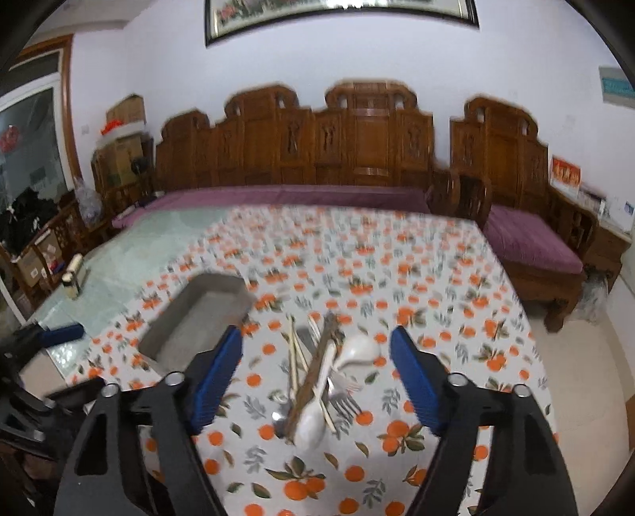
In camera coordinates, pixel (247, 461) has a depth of 20.9 cm.
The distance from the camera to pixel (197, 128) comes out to 144.7 cm.
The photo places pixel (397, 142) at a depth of 116.5 cm.
